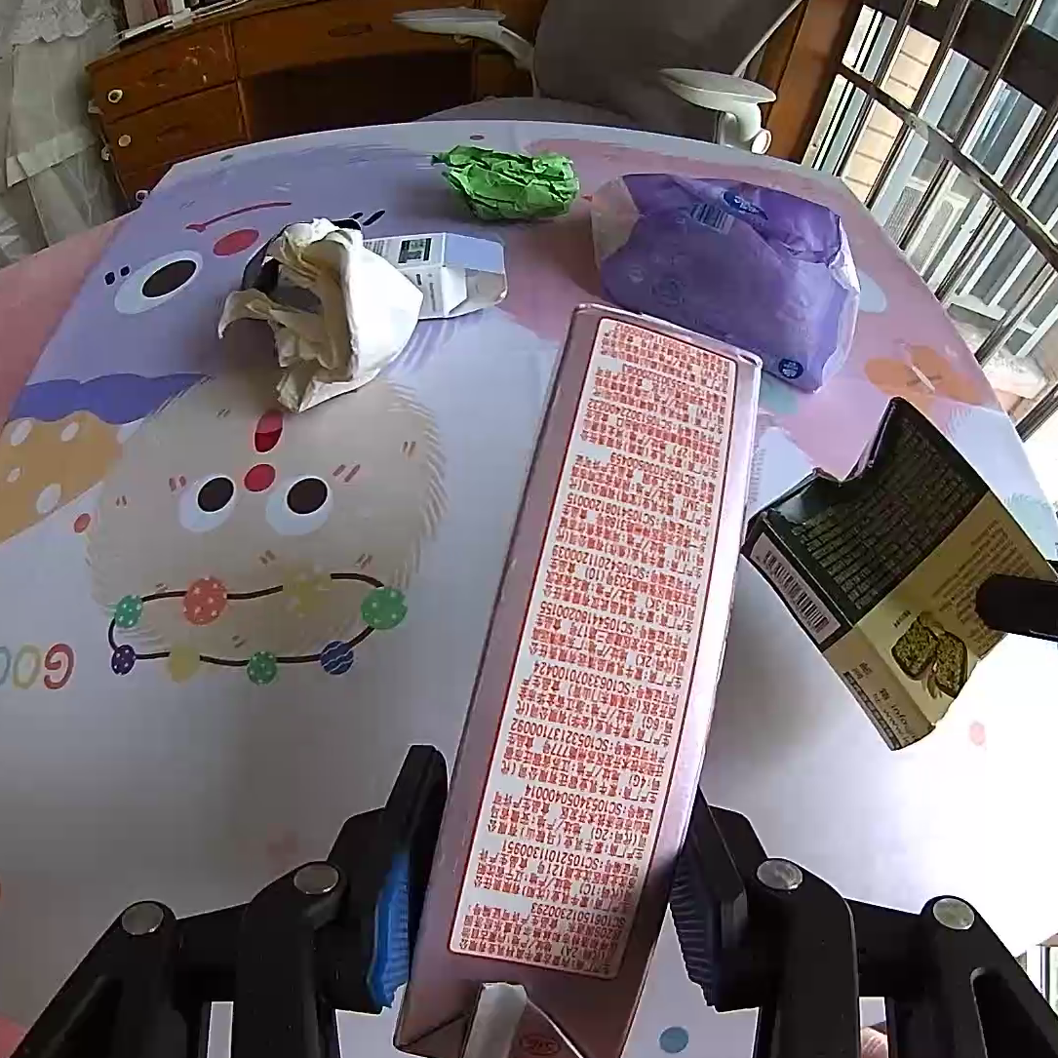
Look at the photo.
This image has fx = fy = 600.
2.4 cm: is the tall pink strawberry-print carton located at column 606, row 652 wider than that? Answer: yes
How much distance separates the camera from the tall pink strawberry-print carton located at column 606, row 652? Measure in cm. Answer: 9.2
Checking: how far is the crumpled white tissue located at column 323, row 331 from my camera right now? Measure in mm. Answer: 219
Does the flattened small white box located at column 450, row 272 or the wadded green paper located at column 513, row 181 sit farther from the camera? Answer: wadded green paper
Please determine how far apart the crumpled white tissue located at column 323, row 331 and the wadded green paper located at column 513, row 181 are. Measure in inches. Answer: 7.2
